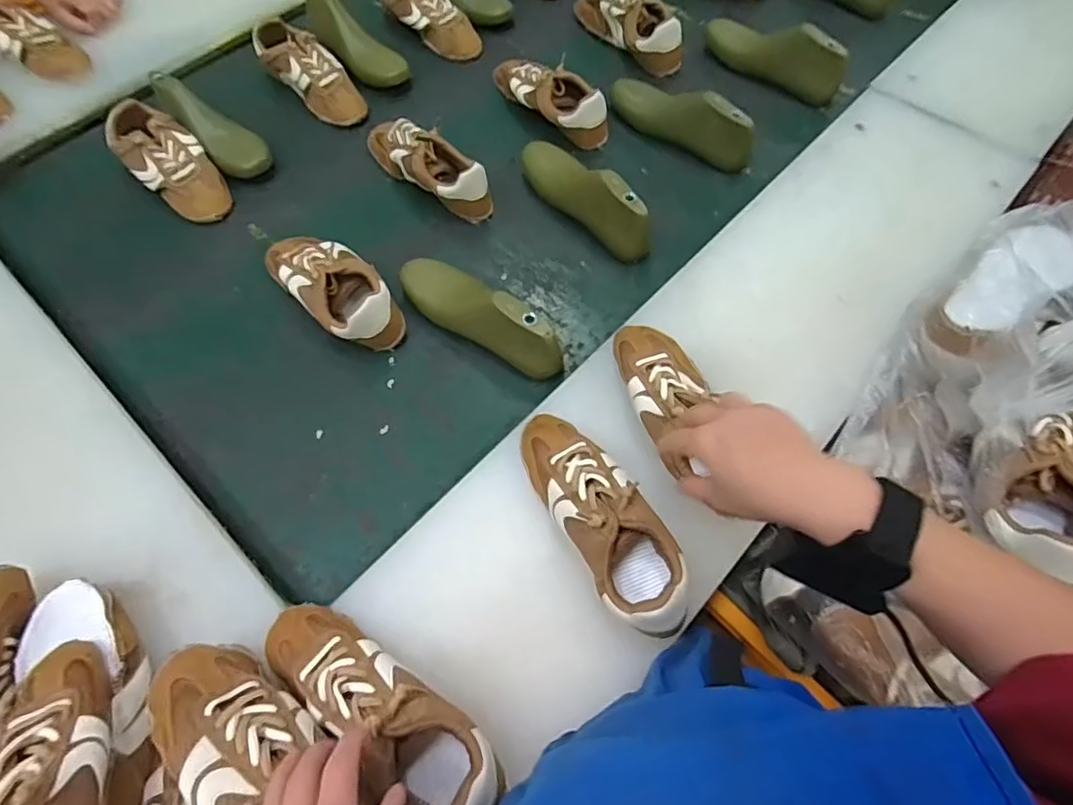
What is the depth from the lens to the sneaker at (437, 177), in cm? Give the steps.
Opposite edges: (368, 133), (493, 208)
Actual size across the view ≈ 20.0 cm
Size in pixels = √((493 - 368)² + (208 - 133)²) = 146 px
Focal length ≈ 560 px
Distance = focal length × actual size / size in pixels = 560 × 20.0 / 146 = 76.7 cm
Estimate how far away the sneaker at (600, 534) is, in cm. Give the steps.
Opposite edges: (540, 414), (674, 634)
Actual size across the view ≈ 22.6 cm
Size in pixels = √((674 - 540)² + (634 - 414)²) = 258 px
Distance = focal length × actual size / size in pixels = 560 × 22.6 / 258 = 49.1 cm
